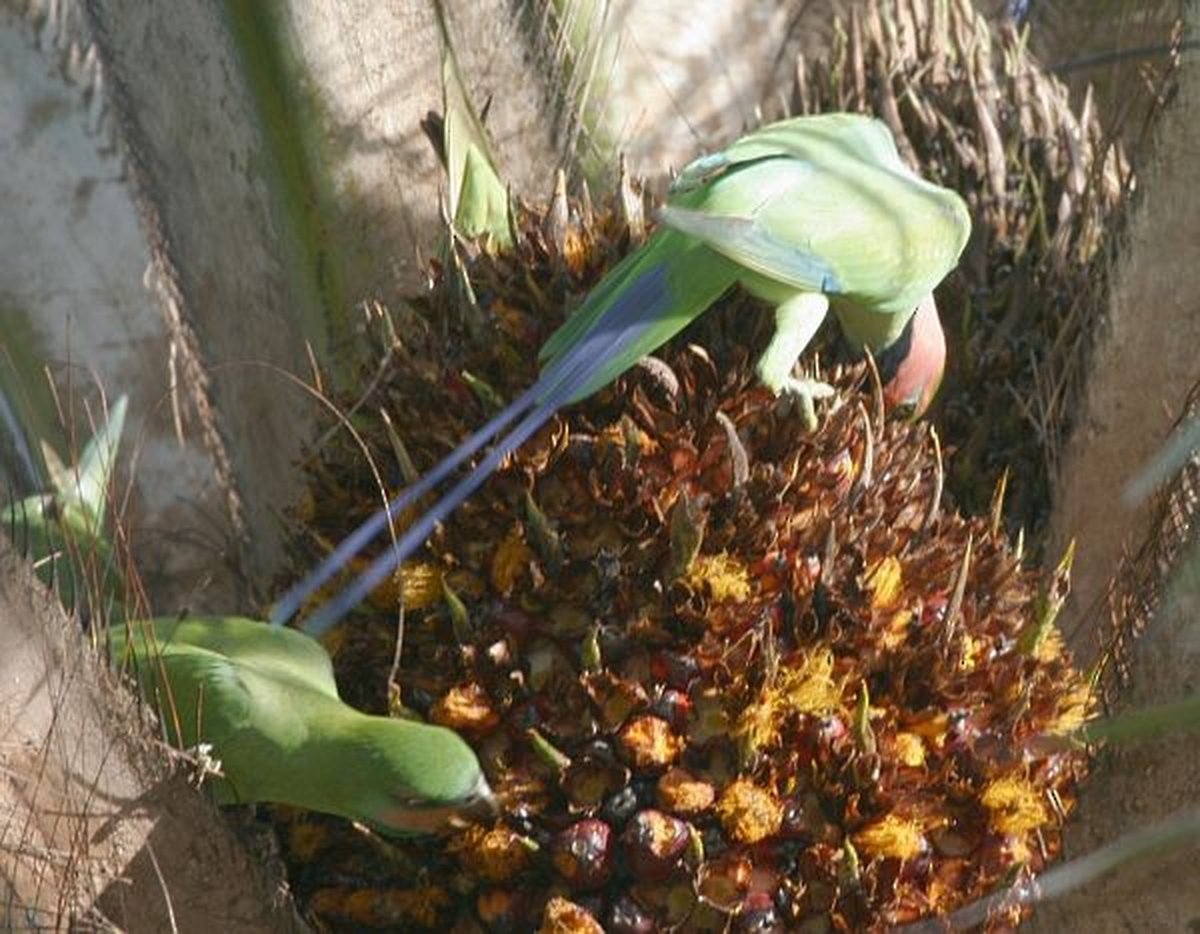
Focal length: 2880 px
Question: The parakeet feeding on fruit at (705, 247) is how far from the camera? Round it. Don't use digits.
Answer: One hundred two centimetres.

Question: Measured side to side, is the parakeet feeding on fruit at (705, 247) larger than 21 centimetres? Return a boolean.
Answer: False

